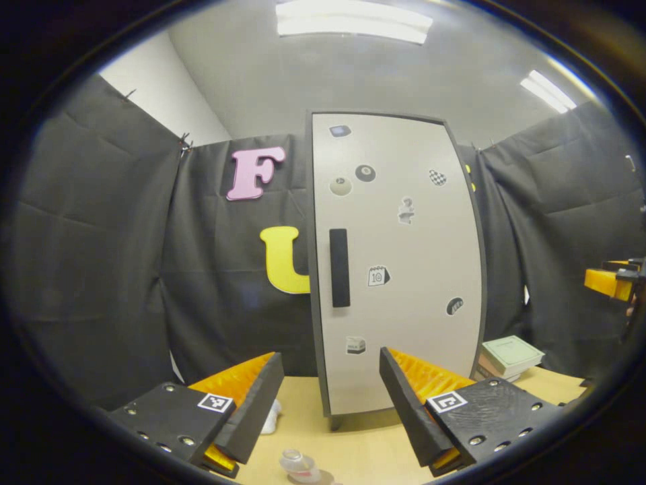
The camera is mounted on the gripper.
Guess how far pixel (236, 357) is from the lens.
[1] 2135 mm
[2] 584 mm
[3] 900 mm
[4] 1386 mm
[3] 900 mm
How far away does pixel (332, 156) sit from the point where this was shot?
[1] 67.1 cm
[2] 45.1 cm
[2] 45.1 cm
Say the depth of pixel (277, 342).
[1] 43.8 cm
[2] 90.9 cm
[2] 90.9 cm
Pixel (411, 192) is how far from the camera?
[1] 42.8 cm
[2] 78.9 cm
[1] 42.8 cm
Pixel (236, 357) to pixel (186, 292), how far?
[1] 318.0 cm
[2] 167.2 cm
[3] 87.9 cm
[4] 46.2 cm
[4] 46.2 cm
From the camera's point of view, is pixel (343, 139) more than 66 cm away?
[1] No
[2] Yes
[1] No
